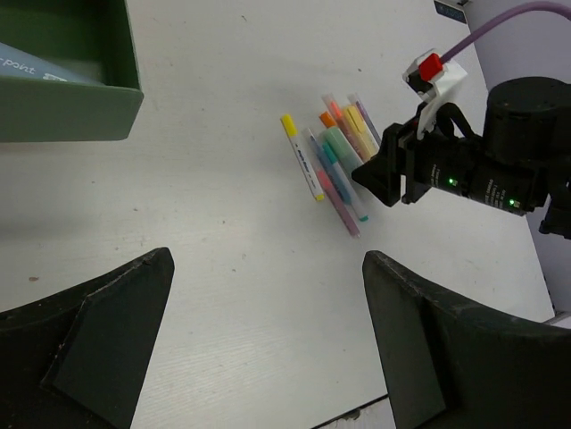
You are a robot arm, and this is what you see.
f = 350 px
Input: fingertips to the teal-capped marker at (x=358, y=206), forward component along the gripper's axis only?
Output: around 244 mm
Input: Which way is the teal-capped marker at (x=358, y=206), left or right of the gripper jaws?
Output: right
